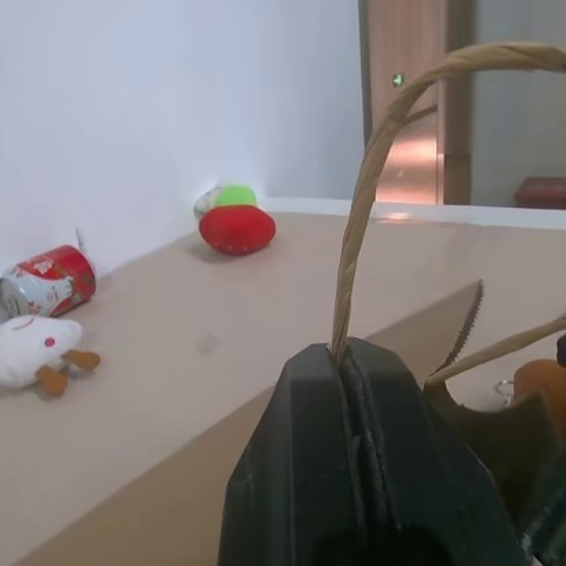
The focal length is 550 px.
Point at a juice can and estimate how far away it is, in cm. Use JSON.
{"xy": [50, 283], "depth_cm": 56.9}
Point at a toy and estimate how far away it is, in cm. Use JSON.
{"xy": [29, 350], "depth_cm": 43.7}
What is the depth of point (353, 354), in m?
0.084
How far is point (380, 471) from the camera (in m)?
0.061
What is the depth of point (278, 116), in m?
0.911
